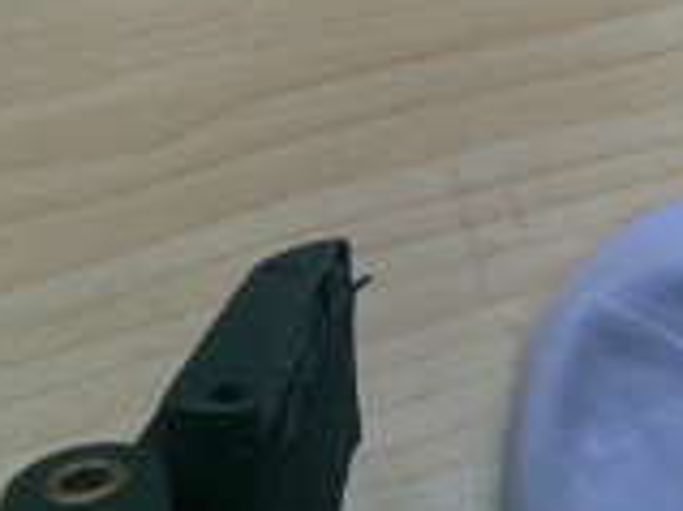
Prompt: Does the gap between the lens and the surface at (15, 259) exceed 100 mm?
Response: Yes

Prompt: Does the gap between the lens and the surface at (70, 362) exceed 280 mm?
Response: No

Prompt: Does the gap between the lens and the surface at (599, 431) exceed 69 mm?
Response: Yes

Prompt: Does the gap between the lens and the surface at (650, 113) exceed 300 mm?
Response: No

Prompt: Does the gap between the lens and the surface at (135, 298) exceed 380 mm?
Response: No

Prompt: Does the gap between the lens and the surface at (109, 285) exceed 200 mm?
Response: No

